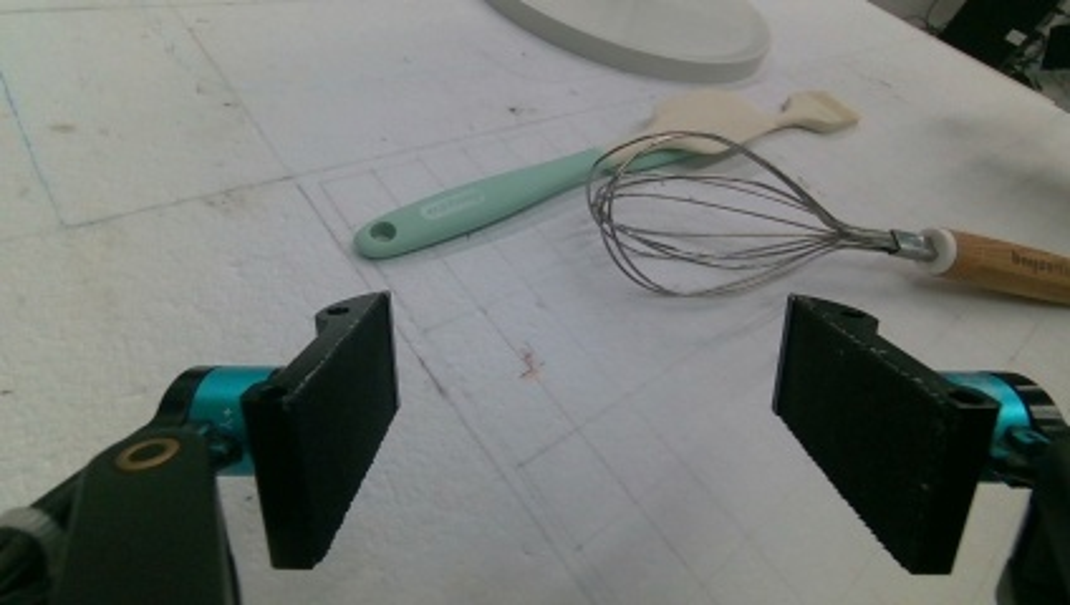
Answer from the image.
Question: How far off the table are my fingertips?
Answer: 4.4 cm

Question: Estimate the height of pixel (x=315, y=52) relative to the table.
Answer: 0.0 cm

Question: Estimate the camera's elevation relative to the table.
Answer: 12.8 cm

